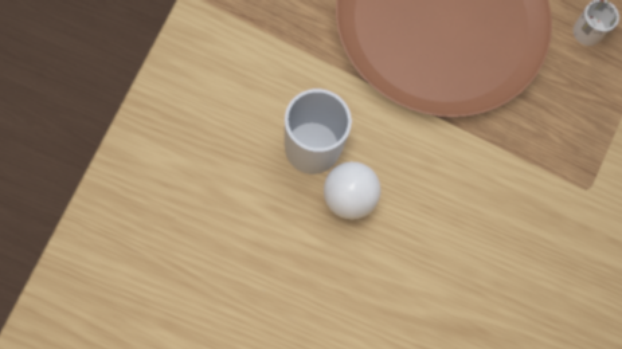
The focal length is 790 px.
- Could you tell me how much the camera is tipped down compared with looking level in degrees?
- Roughly 71 deg.
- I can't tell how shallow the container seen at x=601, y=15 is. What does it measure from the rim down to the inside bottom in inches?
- Roughly 1.1 inches.
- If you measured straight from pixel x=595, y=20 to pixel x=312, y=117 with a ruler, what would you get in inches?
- Roughly 13.2 inches.
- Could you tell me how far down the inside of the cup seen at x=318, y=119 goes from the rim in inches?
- Roughly 2.9 inches.
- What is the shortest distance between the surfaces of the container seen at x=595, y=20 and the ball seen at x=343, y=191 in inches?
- Roughly 11.3 inches.
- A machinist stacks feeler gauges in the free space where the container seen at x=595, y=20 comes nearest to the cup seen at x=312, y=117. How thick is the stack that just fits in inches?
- Roughly 11.3 inches.
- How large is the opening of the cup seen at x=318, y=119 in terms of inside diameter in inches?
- Roughly 2.3 inches.
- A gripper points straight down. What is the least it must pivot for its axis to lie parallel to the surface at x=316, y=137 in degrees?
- Roughly 90 deg.
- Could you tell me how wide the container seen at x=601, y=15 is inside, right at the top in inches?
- Roughly 1.3 inches.
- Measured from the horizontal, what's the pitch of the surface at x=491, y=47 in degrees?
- Roughly 0 deg.
